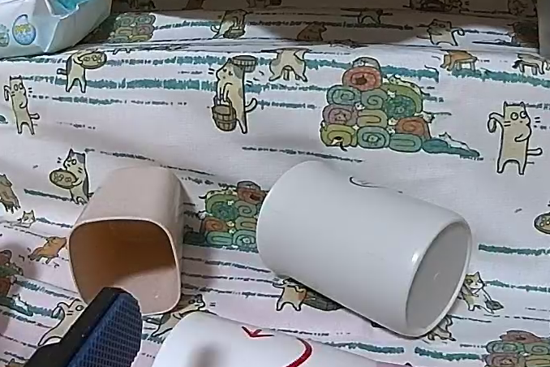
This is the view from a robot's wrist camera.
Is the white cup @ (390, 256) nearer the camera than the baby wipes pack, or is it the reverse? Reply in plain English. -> The white cup, by the look of it.
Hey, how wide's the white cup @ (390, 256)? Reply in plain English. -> It's about 7.3 cm across.
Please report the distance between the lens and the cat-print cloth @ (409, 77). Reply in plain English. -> Its depth is about 33.1 cm.
